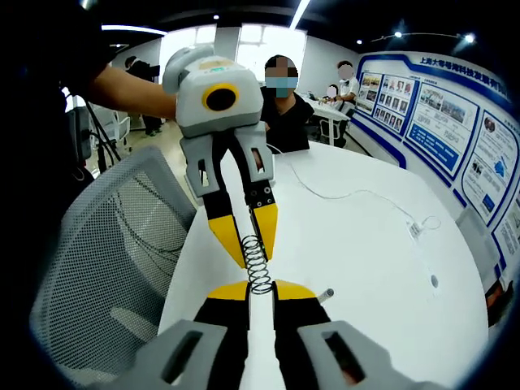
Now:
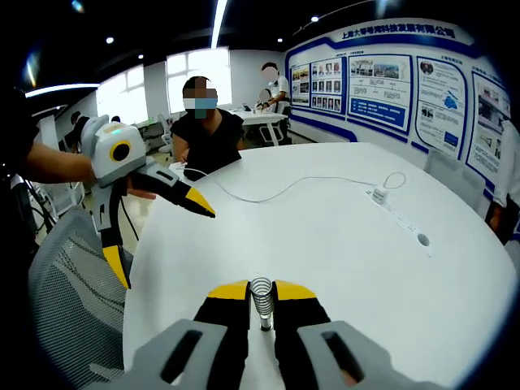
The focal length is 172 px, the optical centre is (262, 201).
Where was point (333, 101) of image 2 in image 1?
[395, 119]
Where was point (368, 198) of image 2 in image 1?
[406, 228]
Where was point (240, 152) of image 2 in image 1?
[310, 143]
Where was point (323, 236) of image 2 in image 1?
[368, 247]
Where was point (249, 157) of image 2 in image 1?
[317, 150]
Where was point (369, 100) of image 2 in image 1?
[429, 132]
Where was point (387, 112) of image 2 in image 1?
[441, 151]
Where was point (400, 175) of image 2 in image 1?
[438, 220]
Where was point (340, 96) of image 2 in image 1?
[403, 117]
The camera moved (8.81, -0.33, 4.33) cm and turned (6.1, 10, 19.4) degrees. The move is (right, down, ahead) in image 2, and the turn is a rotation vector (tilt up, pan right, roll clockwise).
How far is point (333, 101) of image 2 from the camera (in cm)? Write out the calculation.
Match in image 1: (395, 119)
Lens distortion: too large to triangulate
Depth ≈ 252.5 cm
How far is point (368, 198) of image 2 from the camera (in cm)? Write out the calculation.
Match in image 1: (406, 228)
Lens distortion: too large to triangulate
Depth ≈ 39.7 cm
